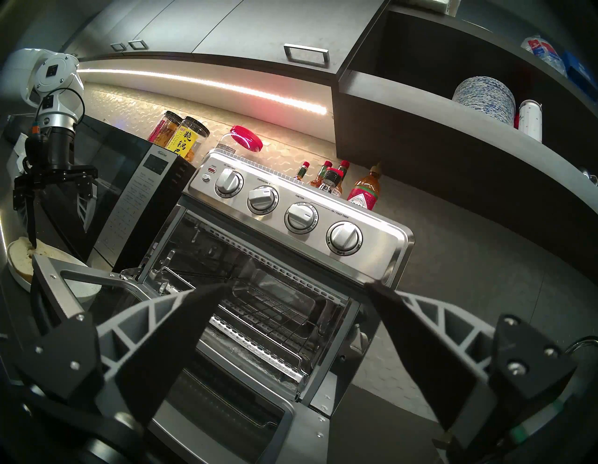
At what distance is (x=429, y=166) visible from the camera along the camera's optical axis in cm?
56.9

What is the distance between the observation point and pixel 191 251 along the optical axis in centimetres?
39.7

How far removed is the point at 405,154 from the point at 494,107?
0.245 m

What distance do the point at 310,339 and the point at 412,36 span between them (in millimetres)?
846

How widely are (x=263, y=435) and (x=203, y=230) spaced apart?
334 mm

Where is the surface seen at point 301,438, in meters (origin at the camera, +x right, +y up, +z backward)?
(0.006, -0.220, -0.203)

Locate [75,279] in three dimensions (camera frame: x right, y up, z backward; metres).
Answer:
(-0.297, -0.071, -0.254)

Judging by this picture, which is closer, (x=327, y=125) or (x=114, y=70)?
(x=327, y=125)

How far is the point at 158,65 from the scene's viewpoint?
0.739 meters

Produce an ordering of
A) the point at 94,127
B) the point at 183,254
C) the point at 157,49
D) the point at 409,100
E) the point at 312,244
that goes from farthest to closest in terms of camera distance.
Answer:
the point at 157,49
the point at 94,127
the point at 409,100
the point at 183,254
the point at 312,244

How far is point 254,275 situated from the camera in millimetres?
373

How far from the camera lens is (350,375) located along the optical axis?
284 mm

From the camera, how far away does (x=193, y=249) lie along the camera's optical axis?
39.6 centimetres

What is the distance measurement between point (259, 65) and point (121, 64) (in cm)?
84.6

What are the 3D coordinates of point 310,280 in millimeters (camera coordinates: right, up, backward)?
(22, -79, -332)

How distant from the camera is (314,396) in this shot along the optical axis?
0.283 metres

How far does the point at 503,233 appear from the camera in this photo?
2.001ft

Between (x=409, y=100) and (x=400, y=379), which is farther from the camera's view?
(x=400, y=379)

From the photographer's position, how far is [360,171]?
0.734 meters

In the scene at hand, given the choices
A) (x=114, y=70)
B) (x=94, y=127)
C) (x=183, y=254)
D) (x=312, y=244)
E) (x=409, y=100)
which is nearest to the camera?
(x=312, y=244)

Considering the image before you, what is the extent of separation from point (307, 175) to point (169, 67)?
63.9 centimetres

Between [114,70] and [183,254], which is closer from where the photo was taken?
[183,254]

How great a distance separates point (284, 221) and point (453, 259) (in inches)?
22.68
